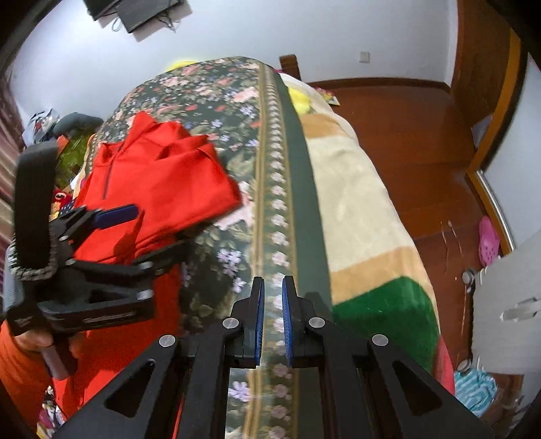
> Kindly provide the distance between the surface at column 141, row 177 and the surface at column 277, row 127. Give it in mm.
204 millimetres
> The surface at column 168, row 174 to the surface at column 405, row 99, how far (mm)?
1637 millimetres
> Say which is nearer to the lens: the surface at column 405, row 99 or the surface at column 408, row 183.
the surface at column 408, row 183
